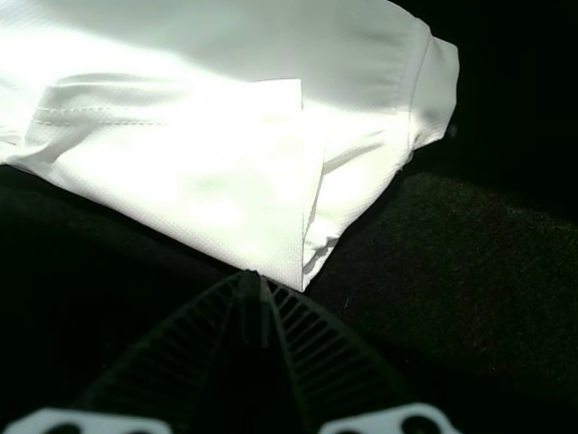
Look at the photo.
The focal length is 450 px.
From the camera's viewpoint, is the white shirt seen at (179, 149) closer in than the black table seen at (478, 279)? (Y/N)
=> Y
